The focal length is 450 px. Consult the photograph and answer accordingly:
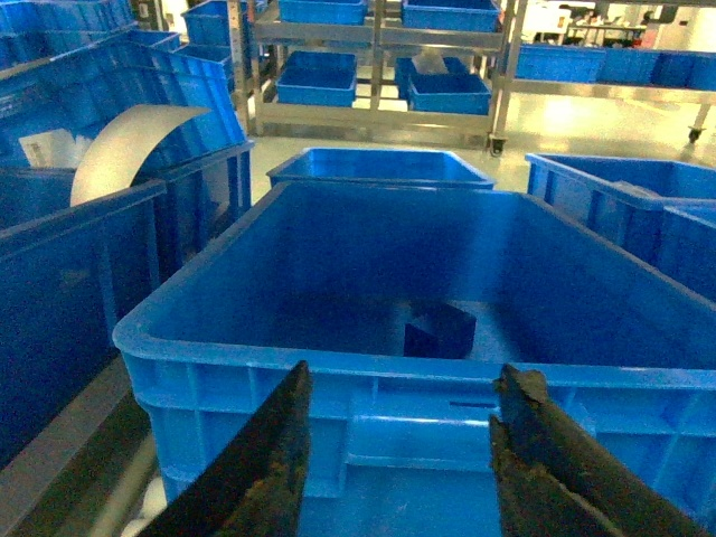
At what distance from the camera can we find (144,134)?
1.707 feet

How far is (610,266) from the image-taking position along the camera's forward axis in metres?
0.358

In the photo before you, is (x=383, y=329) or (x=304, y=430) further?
(x=383, y=329)

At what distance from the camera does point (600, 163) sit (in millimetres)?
992

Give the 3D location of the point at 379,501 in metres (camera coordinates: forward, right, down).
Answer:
(0.221, 0.006, 0.109)

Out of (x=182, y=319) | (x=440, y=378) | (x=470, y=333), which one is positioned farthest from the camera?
(x=470, y=333)

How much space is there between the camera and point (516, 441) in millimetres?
84

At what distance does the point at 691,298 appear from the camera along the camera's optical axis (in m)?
0.272

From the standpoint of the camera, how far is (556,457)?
0.235ft

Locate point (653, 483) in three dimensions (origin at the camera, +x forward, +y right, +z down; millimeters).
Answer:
(213, 135, 97)

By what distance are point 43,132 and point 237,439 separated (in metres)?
0.687

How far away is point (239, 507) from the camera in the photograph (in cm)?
6.2

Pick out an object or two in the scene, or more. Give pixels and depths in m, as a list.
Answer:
- curled white sheet (129, 147): 0.514 m

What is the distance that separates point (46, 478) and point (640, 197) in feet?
2.203

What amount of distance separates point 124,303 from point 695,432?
1.666 ft

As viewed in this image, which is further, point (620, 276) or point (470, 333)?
point (470, 333)

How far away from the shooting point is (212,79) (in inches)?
33.04

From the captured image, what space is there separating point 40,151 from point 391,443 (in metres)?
0.649
